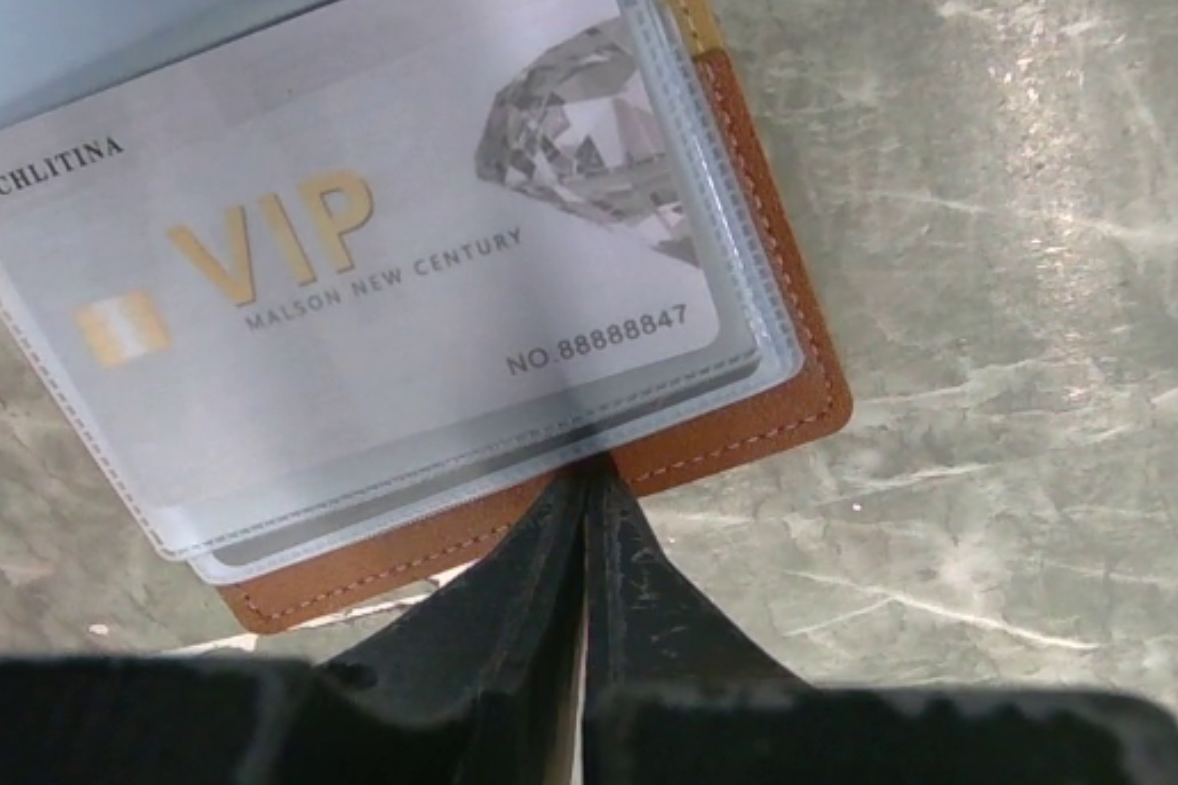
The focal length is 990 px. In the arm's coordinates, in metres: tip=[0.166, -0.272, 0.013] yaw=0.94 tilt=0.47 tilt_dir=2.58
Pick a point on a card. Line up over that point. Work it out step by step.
Card: at (344, 259)
Spot straight below the gripper: (591, 480)
Offset right in the picture ≈ -0.031 m
Offset up in the picture ≈ 0.038 m
Picture right, in the arm's axes = (cos(yaw), sin(yaw)) = (cos(0.94), sin(0.94)) = (0.590, 0.808)
Picture up, in the arm's axes = (-sin(yaw), cos(yaw)) = (-0.808, 0.590)
Move = offset right × picture right + offset up × picture up = -0.031 × (0.590, 0.808) + 0.038 × (-0.808, 0.590) = (-0.049, -0.003) m
Target = tip + move = (0.166, -0.272) + (-0.049, -0.003) = (0.117, -0.275) m
Distance to move = √((-0.049)² + (-0.003)²) = 0.049 m
Lined up before moving (within 0.02 m)? 0.049 ≥ 0.02, so no
